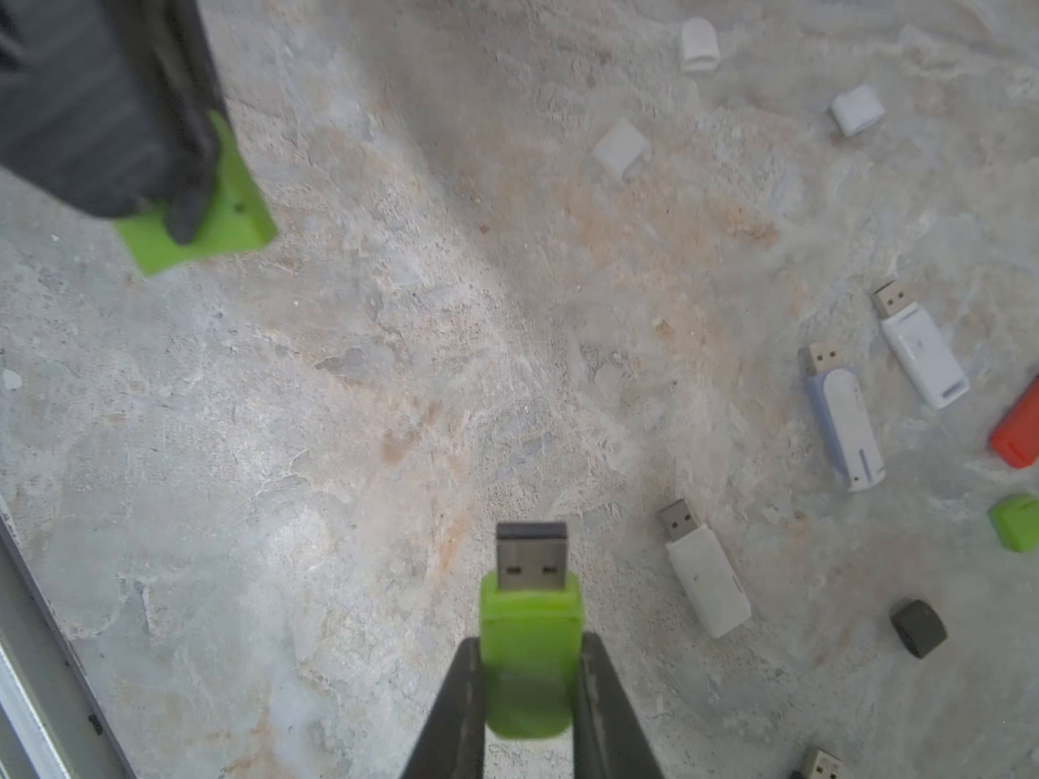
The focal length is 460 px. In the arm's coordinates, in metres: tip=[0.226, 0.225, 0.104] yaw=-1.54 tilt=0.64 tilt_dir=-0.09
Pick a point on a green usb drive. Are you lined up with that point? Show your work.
Green usb drive: pixel (530, 605)
Spot straight below the gripper: (530, 654)
Gap right in the picture ≈ -0.002 m
Gap up in the picture ≈ 0.013 m
Picture right, in the arm's axes = (cos(yaw), sin(yaw)) = (cos(-1.54), sin(-1.54)) = (0.031, -1.000)
Picture up, in the arm's axes = (-sin(yaw), cos(yaw)) = (1.000, 0.031)
Move = gap right · picture right + gap up · picture up = -0.002 · (0.031, -1.000) + 0.013 · (1.000, 0.031) = (0.013, 0.002) m
Goal = tip + move = (0.226, 0.225) + (0.013, 0.002) = (0.239, 0.227) m
Distance to move = √(0.013² + 0.002²) = 0.013 m
Lined up (within 0.02 m)? 0.013 < 0.02, so yes
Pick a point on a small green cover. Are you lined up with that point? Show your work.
Small green cover: pixel (1020, 517)
Spot straight below the gripper: (530, 654)
Gap right in the picture ≈ 0.220 m
Gap up in the picture ≈ 0.019 m
Picture right, in the arm's axes = (cos(yaw), sin(yaw)) = (cos(-1.54), sin(-1.54)) = (0.031, -1.000)
Picture up, in the arm's axes = (-sin(yaw), cos(yaw)) = (1.000, 0.031)
Move = gap right · picture right + gap up · picture up = 0.220 · (0.031, -1.000) + 0.019 · (1.000, 0.031) = (0.026, -0.219) m
Goal = tip + move = (0.226, 0.225) + (0.026, -0.219) = (0.252, 0.006) m
Distance to move = √(0.026² + (-0.219)²) = 0.221 m
Lined up (within 0.02 m)? 0.221 ≥ 0.02, so no
